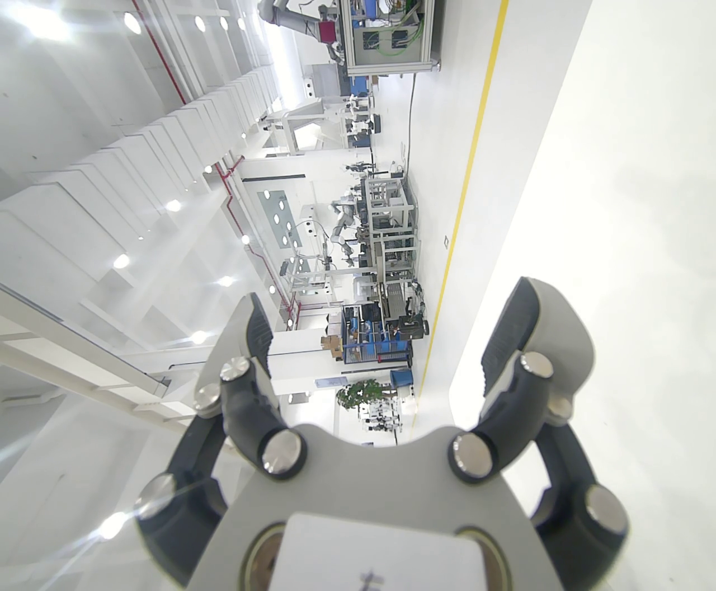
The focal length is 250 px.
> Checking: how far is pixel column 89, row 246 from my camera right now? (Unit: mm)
About 2785 mm.
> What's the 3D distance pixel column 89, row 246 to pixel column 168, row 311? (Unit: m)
Approximately 1.91 m.
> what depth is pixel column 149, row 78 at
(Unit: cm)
Estimated at 364 cm.
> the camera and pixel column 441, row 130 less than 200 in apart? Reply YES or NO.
YES.
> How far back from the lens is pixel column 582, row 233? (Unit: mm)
Pixel column 582, row 233 sits about 258 mm away.
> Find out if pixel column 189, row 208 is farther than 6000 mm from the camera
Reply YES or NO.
NO.
